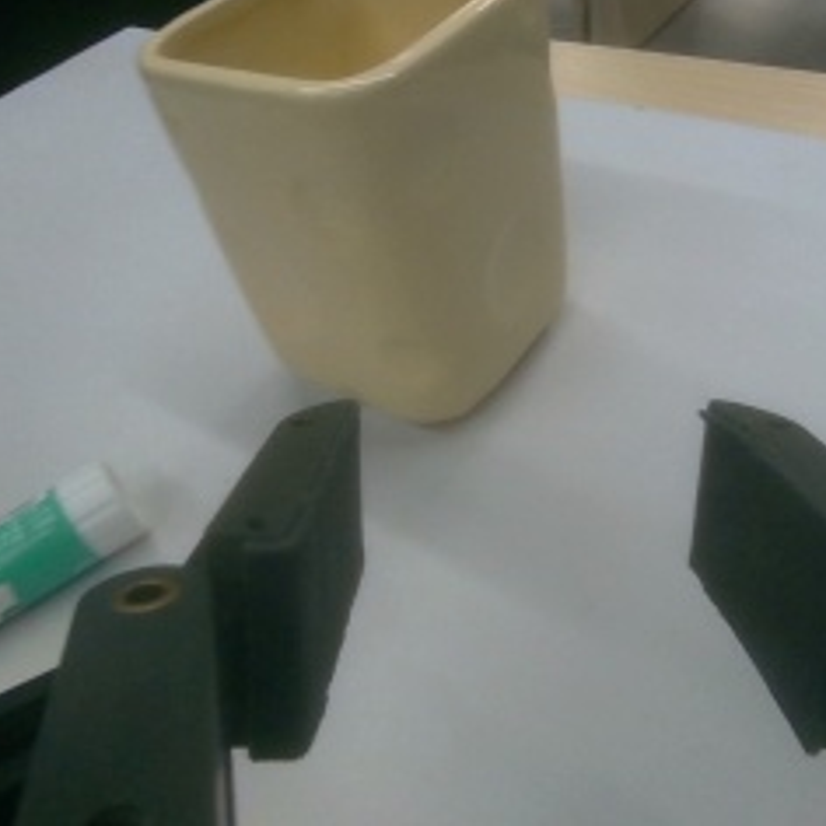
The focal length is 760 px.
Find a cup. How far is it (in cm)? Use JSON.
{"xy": [355, 99], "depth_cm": 15.7}
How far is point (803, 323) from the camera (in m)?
0.245
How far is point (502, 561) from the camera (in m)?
0.203
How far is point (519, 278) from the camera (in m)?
0.225
